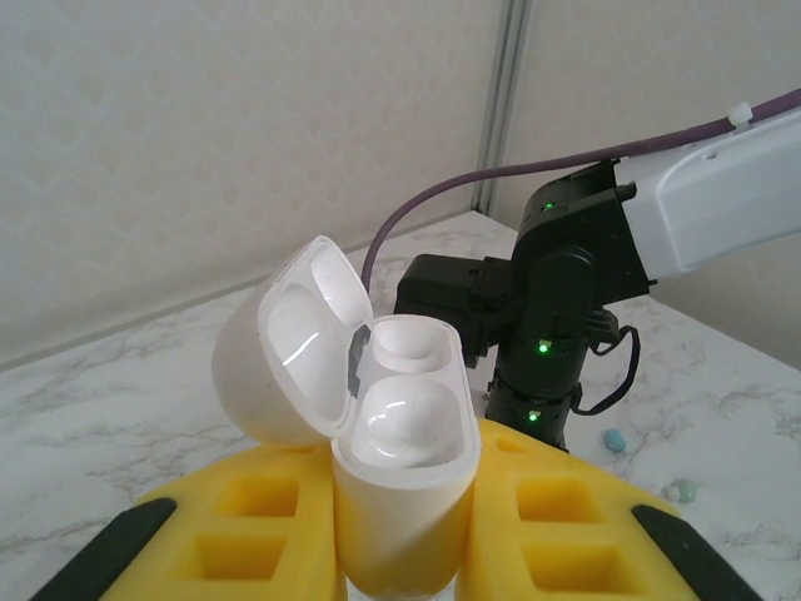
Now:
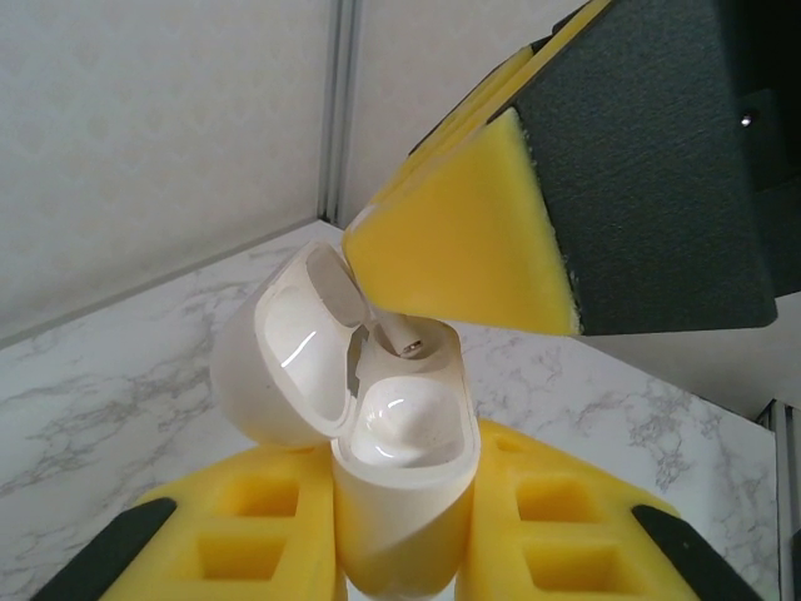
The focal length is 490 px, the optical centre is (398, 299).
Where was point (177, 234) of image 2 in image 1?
[357, 215]
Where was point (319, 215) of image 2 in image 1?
[473, 207]
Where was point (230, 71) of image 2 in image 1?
[413, 78]
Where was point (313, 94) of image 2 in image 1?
[478, 96]
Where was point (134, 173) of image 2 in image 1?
[333, 162]
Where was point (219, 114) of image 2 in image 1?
[400, 114]
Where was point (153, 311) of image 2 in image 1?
hidden
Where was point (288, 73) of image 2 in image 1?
[459, 78]
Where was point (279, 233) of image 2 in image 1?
[437, 220]
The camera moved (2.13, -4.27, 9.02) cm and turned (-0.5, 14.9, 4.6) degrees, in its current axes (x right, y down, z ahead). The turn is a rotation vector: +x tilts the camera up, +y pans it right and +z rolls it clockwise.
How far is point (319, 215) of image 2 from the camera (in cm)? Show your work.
Same point in image 1: (473, 207)
Lens distortion: small
Corrected for the turn = (473, 207) rotated by (0.5, -14.9, -4.6) degrees = (337, 202)
Shift in x = 337 - 319 = 18 px
Pixels from centre = 337 - 398 = -61 px
Depth = (focal length * move right - pixels from centre * move ahead) / shift = (490 * 2.13 - (-61) * 9.02) / 18 = (1043.7 - (-550.22)) / 18 = 1593.92 / 18 = 88.6 cm
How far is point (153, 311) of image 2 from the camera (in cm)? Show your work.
Same point in image 1: hidden, so can't triangulate
Depth by eye: about 57.5 cm
